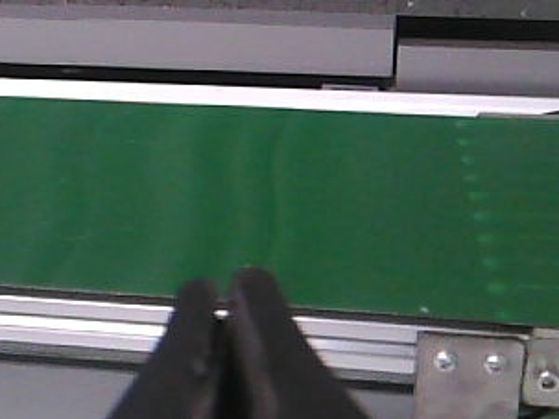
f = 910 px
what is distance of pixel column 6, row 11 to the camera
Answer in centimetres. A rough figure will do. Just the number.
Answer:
61
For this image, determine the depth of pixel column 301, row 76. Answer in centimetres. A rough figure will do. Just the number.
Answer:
63
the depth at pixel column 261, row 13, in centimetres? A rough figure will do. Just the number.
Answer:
60
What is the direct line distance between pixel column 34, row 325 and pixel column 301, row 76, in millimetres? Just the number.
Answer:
349
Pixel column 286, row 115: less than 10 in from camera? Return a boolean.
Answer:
False
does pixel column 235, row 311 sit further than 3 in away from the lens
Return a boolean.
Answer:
True
